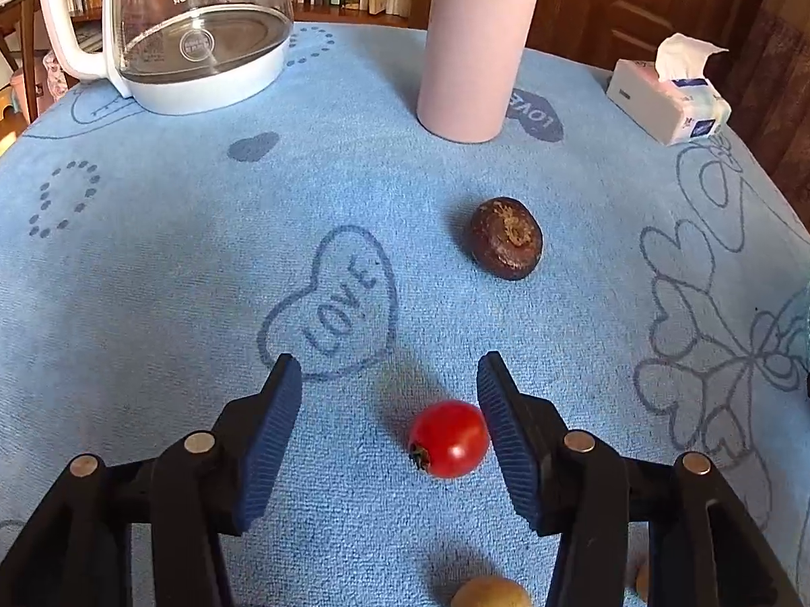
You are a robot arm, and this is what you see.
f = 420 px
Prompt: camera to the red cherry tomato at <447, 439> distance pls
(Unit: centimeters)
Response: 12.8 cm

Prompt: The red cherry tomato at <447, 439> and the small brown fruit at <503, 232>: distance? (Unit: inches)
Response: 4.1 in

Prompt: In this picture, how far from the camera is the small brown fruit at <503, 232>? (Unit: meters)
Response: 0.195 m

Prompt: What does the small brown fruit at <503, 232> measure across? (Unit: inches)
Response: 1.6 in

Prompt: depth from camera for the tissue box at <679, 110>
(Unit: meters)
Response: 0.290 m

